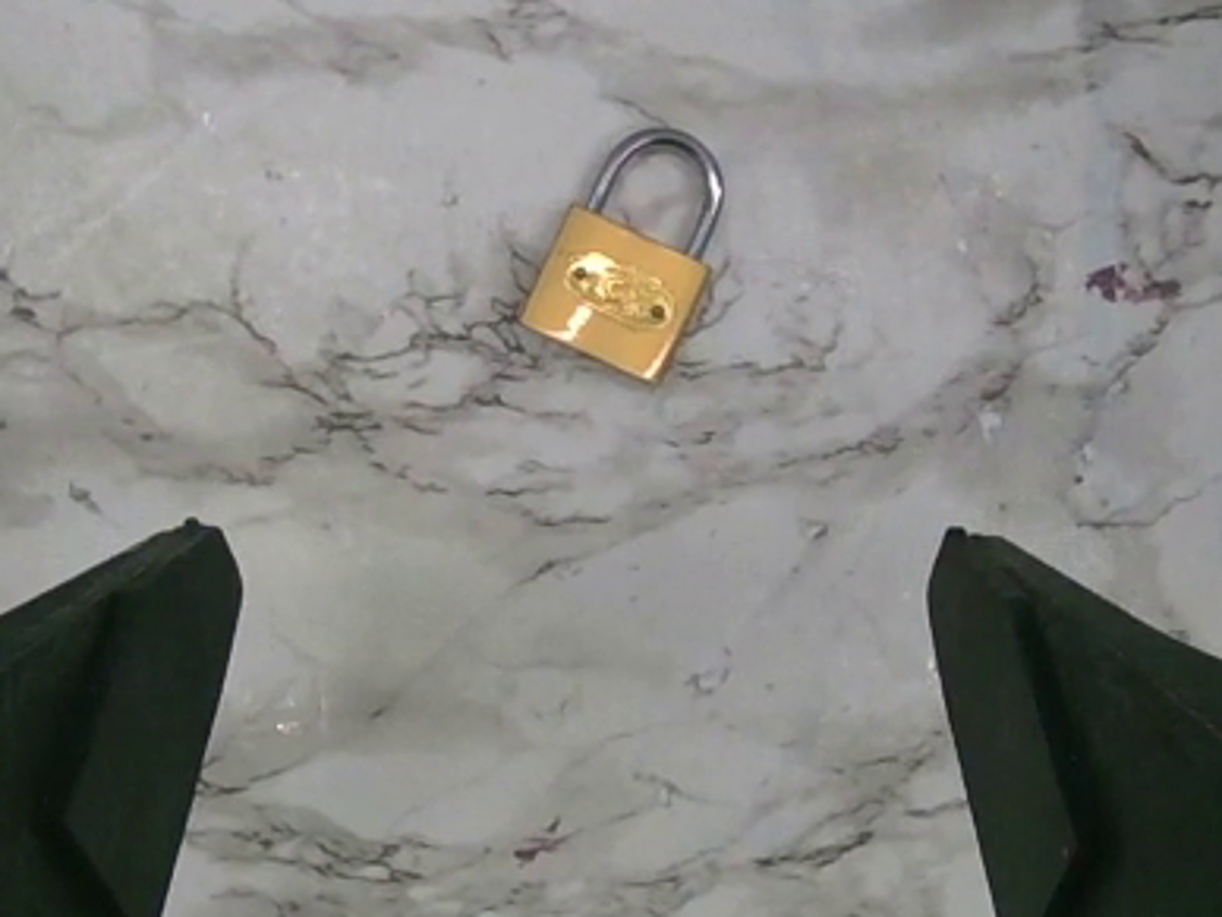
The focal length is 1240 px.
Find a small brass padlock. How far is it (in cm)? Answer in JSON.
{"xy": [615, 294], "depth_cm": 28.8}
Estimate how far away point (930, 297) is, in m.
0.308
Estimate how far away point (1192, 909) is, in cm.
8.3
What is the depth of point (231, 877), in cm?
29.6
